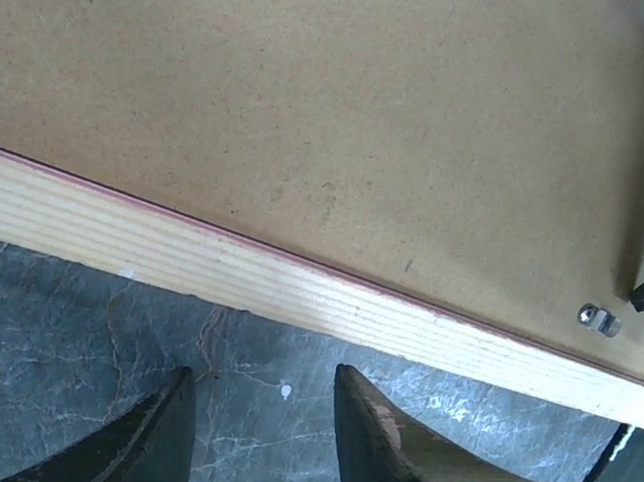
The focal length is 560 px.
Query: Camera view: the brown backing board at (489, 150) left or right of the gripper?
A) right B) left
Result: A
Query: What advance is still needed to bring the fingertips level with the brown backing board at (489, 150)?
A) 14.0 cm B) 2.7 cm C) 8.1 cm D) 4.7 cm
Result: D
